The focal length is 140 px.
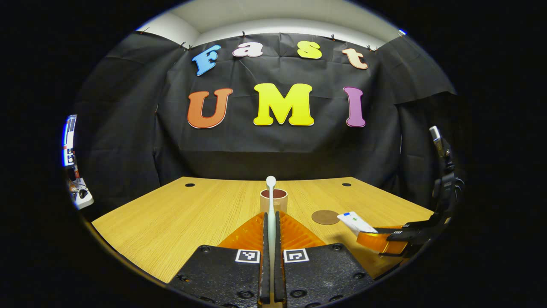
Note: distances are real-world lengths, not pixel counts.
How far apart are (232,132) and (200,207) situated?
466 millimetres

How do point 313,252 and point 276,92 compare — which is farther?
point 276,92

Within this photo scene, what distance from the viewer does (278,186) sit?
0.633 meters

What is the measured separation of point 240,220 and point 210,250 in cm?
31.1

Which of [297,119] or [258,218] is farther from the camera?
[297,119]

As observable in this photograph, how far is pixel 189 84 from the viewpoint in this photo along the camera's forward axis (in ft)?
2.127

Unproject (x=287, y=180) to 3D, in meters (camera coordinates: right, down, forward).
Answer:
(0.084, 0.147, 0.728)

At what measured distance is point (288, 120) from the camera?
0.707m

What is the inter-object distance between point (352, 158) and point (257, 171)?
58.6cm

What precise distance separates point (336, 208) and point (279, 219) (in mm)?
358

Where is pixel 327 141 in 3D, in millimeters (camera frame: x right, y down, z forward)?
(310, -98, 714)

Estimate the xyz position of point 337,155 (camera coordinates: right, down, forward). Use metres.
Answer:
(0.387, -0.006, 0.738)

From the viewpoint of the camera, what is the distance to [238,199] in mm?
471

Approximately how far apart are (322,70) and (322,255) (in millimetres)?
990

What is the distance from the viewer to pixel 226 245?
7.9 centimetres

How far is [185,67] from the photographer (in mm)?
610

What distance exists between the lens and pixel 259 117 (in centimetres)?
70.1

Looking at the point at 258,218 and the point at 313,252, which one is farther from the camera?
the point at 258,218

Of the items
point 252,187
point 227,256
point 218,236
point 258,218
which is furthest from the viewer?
point 252,187

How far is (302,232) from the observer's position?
3.97 inches

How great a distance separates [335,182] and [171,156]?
0.977 m

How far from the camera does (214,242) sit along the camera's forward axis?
0.229 m

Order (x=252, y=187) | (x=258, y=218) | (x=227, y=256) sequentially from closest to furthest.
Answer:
(x=227, y=256), (x=258, y=218), (x=252, y=187)
